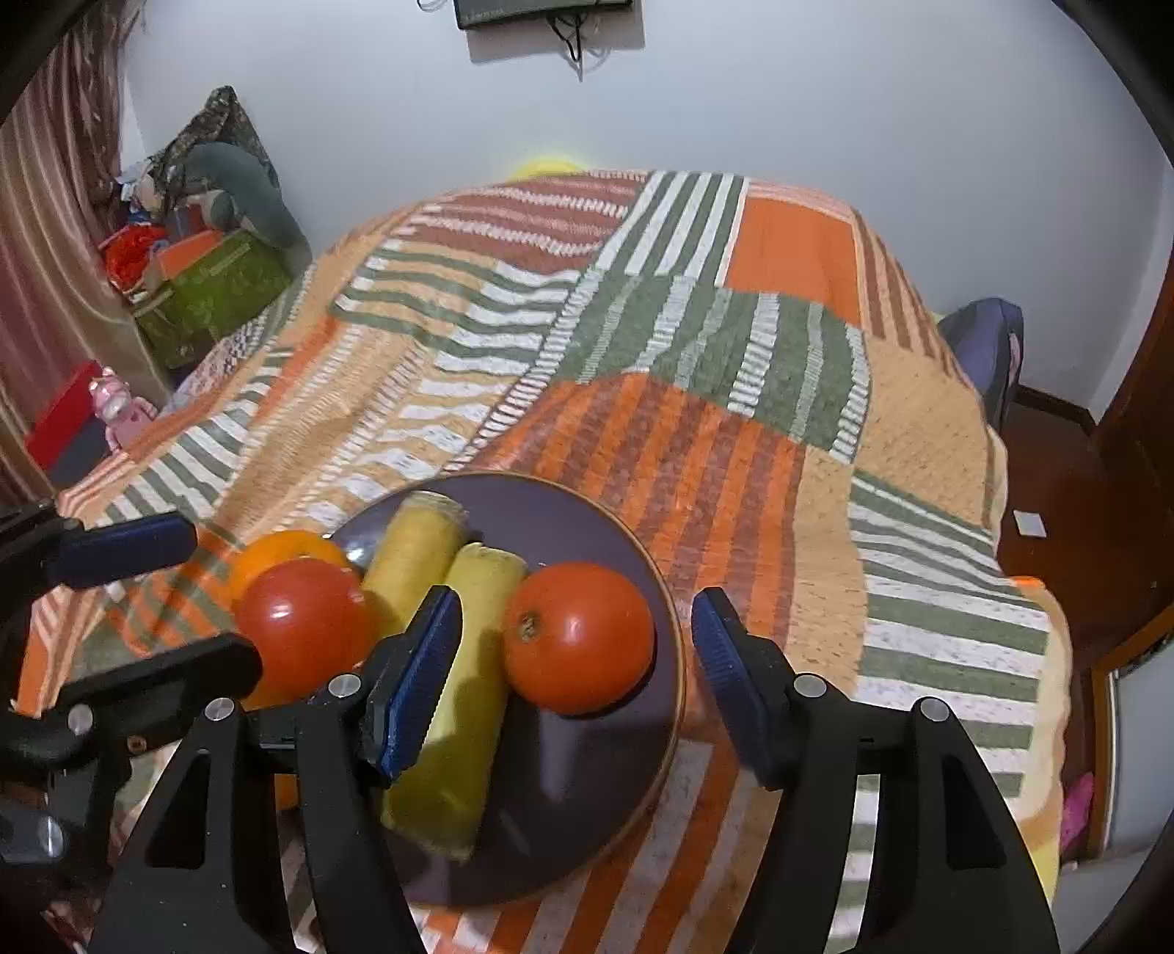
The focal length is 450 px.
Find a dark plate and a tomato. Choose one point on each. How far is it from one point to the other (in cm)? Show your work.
Dark plate: pixel (569, 787), depth ≈ 12.8 cm
Tomato: pixel (577, 637), depth ≈ 12.6 cm
Gap in the image plane ≈ 5.7 cm
Depth gap = 12.8 - 12.6 = 0.2 cm
Straight-line distance = √(gap in the image plane² + depth gap²) = √(5.7² + 0.2²) = 5.7 cm
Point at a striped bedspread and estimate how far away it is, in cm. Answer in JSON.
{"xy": [715, 356], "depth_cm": 24.5}
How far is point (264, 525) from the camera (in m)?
0.240
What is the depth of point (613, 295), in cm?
30.9
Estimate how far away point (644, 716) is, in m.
0.136
